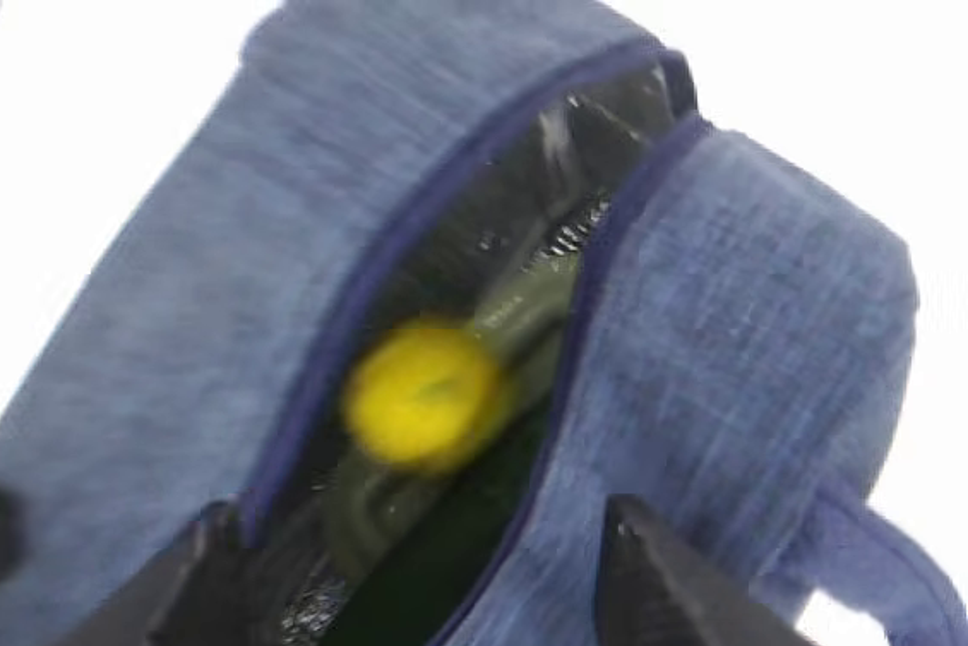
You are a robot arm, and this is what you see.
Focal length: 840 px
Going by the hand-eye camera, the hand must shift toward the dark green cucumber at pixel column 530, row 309 up.
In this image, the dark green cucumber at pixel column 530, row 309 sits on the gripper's right.
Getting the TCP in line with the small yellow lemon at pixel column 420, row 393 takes 0.1 inches right and 0.3 inches up.
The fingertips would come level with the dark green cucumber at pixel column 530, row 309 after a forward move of 1.9 inches.
